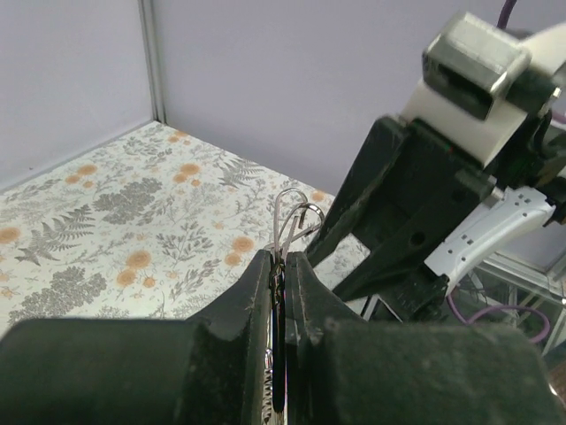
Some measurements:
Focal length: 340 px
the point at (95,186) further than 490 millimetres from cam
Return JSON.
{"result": true}
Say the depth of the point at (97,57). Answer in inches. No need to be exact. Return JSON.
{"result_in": 30}
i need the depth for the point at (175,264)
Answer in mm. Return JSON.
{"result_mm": 589}
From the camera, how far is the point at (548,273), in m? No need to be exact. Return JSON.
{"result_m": 0.68}
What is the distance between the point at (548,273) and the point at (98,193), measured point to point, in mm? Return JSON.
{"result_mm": 921}
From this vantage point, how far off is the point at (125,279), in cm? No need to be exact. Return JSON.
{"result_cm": 55}
